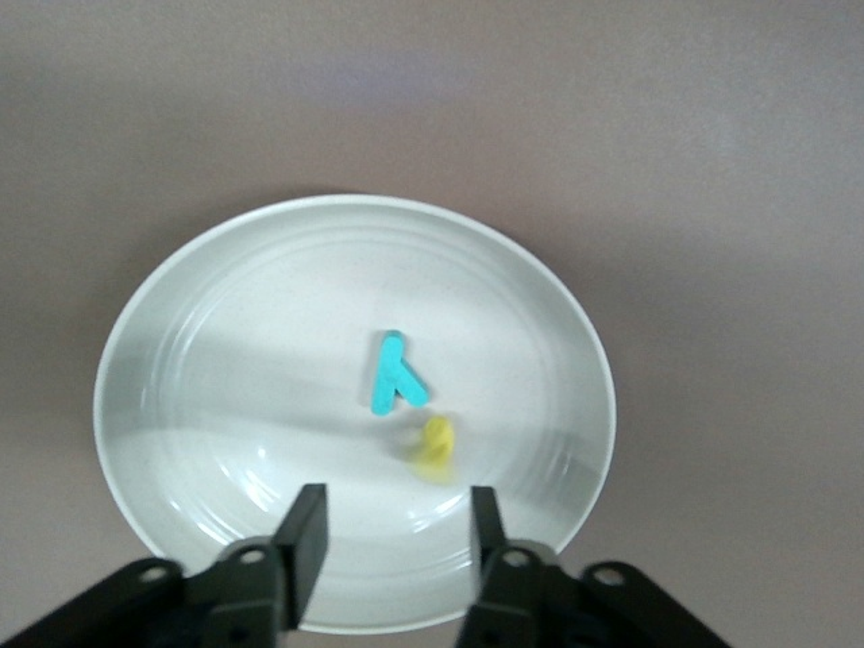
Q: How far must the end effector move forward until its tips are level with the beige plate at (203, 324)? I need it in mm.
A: 39 mm.
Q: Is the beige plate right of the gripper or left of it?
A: Left for the beige plate.
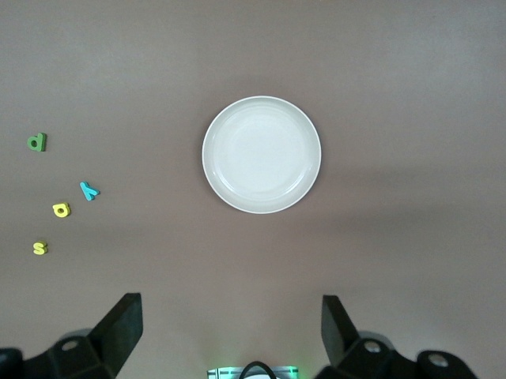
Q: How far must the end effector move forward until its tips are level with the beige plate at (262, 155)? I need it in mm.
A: 377 mm.
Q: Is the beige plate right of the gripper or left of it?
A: Right for the beige plate.
